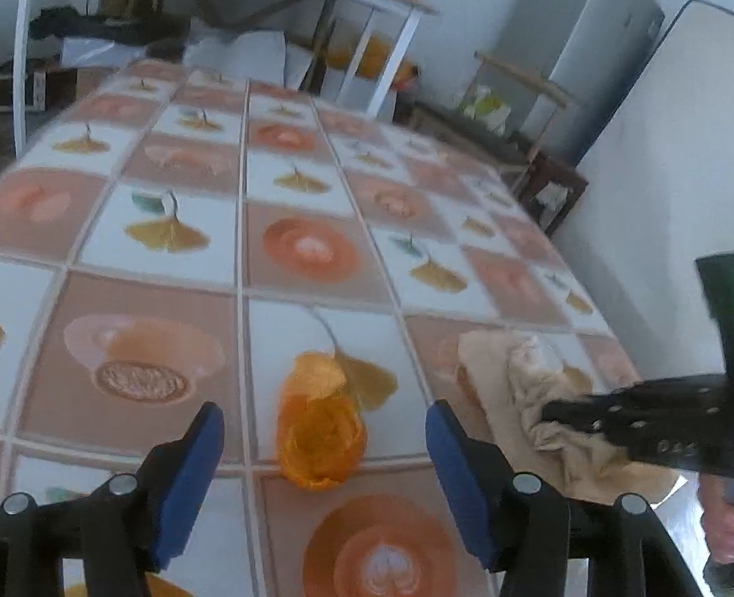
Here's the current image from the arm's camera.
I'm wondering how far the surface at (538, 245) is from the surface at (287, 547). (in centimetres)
Roughly 45.3 cm.

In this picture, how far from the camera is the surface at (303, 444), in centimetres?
13.8 cm from the camera.

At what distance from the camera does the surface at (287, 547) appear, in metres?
The depth is 0.119 m.

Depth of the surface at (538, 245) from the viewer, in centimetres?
46.4 cm from the camera.

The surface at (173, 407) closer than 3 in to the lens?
no

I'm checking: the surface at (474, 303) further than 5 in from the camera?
yes

